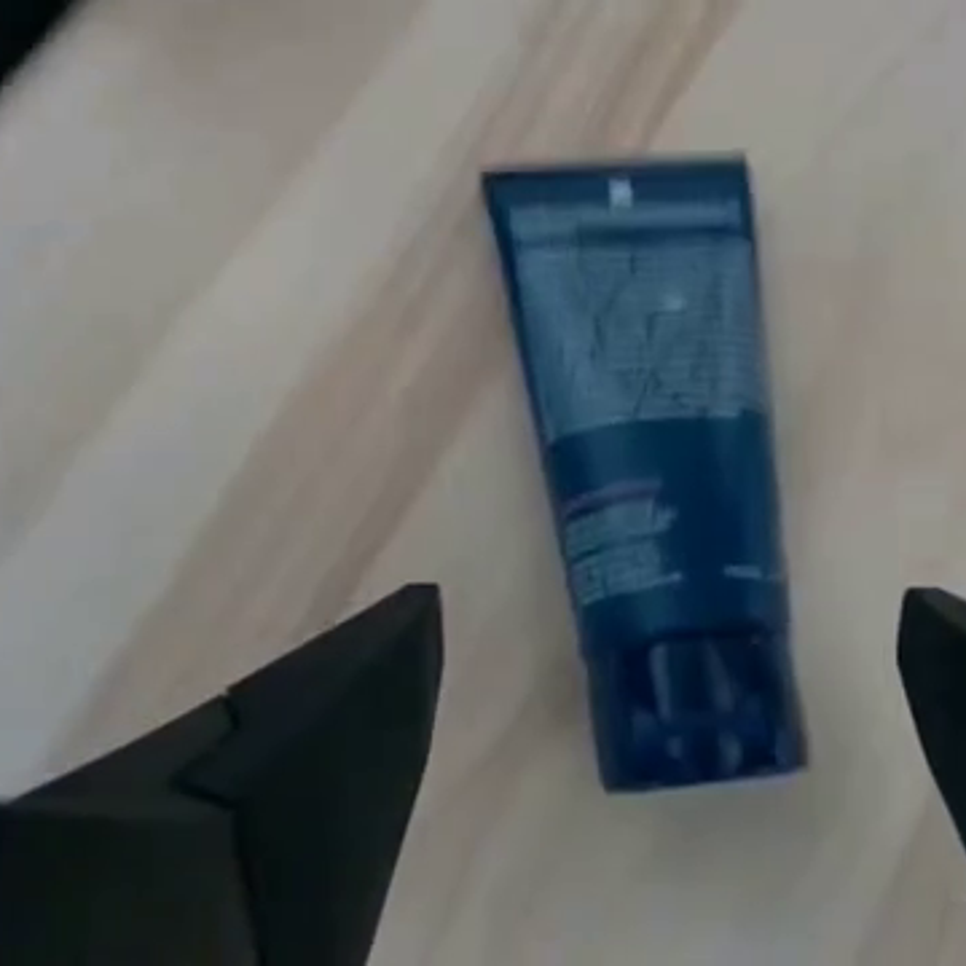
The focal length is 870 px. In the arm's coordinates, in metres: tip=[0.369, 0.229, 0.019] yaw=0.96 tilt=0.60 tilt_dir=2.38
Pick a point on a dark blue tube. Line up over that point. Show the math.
Dark blue tube: pixel (645, 427)
Spot straight below the gripper: (665, 631)
Error right in the image: about -0.003 m
Error up in the image: about 0.029 m
Image right, in the arm's axes = (cos(yaw), sin(yaw)) = (cos(0.96), sin(0.96)) = (0.574, 0.819)
Image up, in the arm's axes = (-sin(yaw), cos(yaw)) = (-0.819, 0.574)
Move = error right * image right + error up * image up = -0.003 * (0.574, 0.819) + 0.029 * (-0.819, 0.574) = (-0.025, 0.014) m
New position = tip + move = (0.369, 0.229) + (-0.025, 0.014) = (0.344, 0.243) m
Length of the move = sqrt((-0.025)^2 + 0.014^2) = 0.029 m
Lined up already (within 0.02 m)? 0.029 >= 0.02, so no
